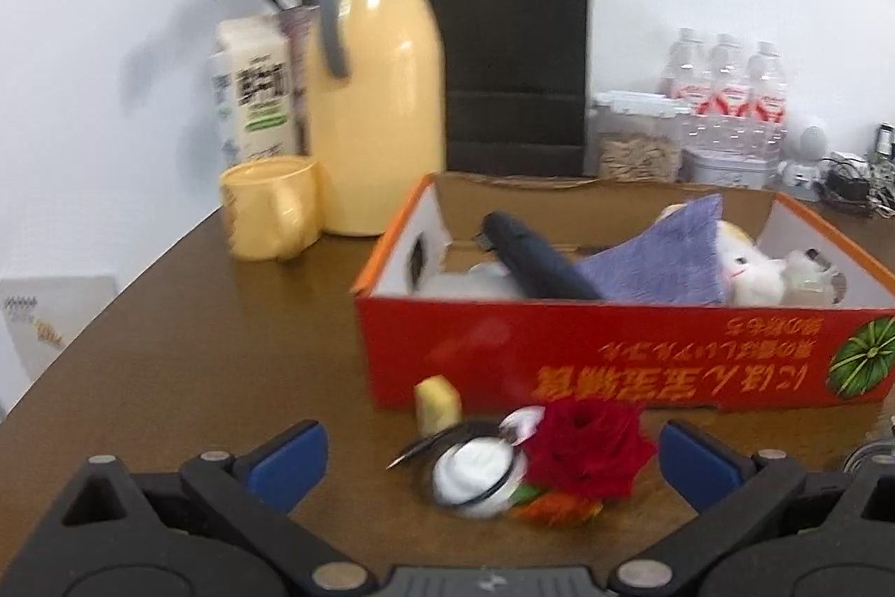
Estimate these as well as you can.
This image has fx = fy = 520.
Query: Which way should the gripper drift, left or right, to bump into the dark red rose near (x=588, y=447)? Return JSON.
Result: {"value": "right"}
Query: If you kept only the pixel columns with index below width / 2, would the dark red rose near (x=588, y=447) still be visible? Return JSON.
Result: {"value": "no"}
